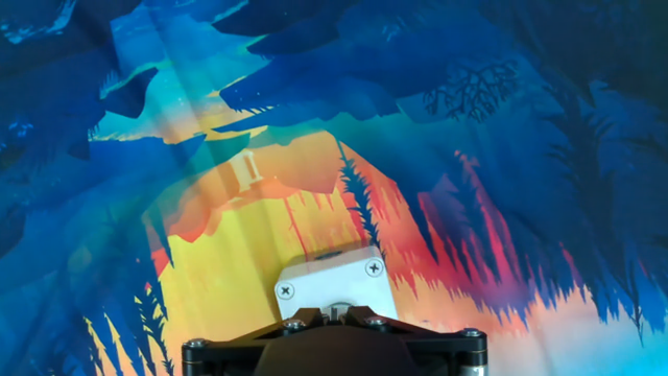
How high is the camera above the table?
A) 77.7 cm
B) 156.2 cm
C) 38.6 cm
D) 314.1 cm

C

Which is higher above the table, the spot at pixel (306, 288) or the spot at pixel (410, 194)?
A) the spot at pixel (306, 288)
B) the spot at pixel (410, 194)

A

